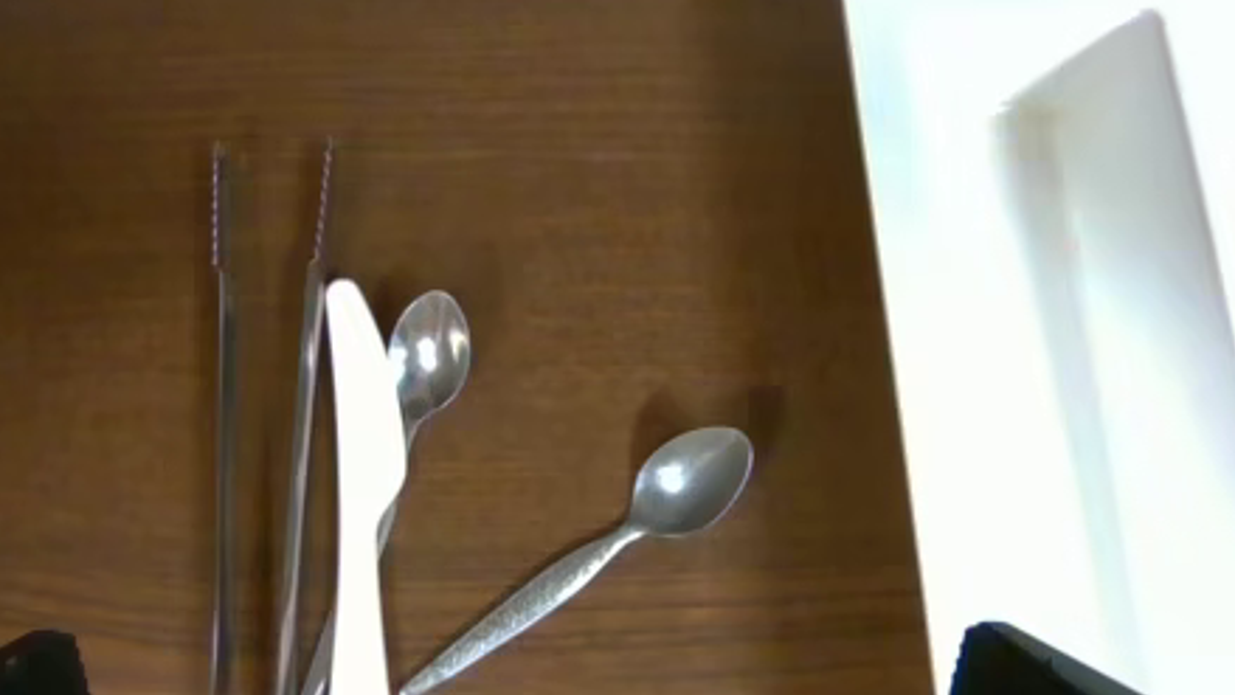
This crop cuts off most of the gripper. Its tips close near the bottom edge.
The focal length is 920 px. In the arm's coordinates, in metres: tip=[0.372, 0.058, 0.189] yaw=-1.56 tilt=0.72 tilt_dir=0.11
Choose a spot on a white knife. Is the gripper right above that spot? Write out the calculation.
White knife: pixel (355, 581)
Where the gripper would land: (578, 624)
Error right in the picture ≈ -0.071 m
Error up in the picture ≈ 0.014 m
Picture right, in the arm's axes = (cos(yaw), sin(yaw)) = (cos(-1.56), sin(-1.56)) = (0.011, -1.000)
Picture up, in the arm's axes = (-sin(yaw), cos(yaw)) = (1.000, 0.011)
Move = error right × picture right + error up × picture up = -0.071 × (0.011, -1.000) + 0.014 × (1.000, 0.011) = (0.013, 0.071) m
Target = tip + move = (0.372, 0.058) + (0.013, 0.071) = (0.385, 0.129) m
Distance to move = √(0.013² + 0.071²) = 0.072 m
Lined up (within 0.02 m)? 0.072 ≥ 0.02, so no
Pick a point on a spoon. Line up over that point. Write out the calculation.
Spoon: pixel (429, 353)
Where the gripper would land: (578, 624)
Error right in the picture ≈ -0.046 m
Error up in the picture ≈ 0.084 m
Picture right, in the arm's axes = (cos(yaw), sin(yaw)) = (cos(-1.56), sin(-1.56)) = (0.011, -1.000)
Picture up, in the arm's axes = (-sin(yaw), cos(yaw)) = (1.000, 0.011)
Move = error right × picture right + error up × picture up = -0.046 × (0.011, -1.000) + 0.084 × (1.000, 0.011) = (0.083, 0.047) m
Target = tip + move = (0.372, 0.058) + (0.083, 0.047) = (0.455, 0.105) m
Distance to move = √(0.083² + 0.047²) = 0.095 m
Already lined up (within 0.02 m)? 0.095 ≥ 0.02, so no
